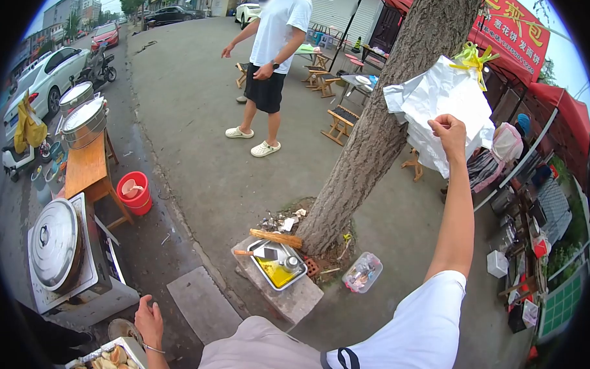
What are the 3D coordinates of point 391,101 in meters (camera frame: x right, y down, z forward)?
(0.276, -0.238, 0.490)

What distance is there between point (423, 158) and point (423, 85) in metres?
0.256

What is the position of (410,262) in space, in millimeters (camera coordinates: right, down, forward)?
(984, 670, 1412)

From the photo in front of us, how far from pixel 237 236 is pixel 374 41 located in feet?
22.732

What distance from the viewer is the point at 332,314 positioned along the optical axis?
1.188 metres

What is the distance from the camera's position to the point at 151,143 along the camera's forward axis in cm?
189.6

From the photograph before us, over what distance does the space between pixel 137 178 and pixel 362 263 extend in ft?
6.341

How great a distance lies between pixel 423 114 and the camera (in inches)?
16.85

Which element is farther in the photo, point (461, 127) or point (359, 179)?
point (359, 179)

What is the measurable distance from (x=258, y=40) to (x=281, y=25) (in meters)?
0.222

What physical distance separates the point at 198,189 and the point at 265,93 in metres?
1.049

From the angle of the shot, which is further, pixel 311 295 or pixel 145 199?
pixel 145 199

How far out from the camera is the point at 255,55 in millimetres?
1172

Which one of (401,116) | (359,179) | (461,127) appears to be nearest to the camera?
(461,127)

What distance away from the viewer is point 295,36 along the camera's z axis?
3.329 ft

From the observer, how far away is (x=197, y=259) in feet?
4.386

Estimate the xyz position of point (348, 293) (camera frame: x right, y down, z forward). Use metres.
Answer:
(0.397, 0.818, 1.301)

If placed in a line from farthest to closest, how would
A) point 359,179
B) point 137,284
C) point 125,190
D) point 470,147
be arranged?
point 125,190, point 137,284, point 359,179, point 470,147

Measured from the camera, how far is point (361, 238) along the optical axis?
1.580m

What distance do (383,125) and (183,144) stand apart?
2.077 meters

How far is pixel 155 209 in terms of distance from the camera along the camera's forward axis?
58.13 inches

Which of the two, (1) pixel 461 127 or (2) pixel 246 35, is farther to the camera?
(2) pixel 246 35

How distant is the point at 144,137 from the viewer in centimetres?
195.6
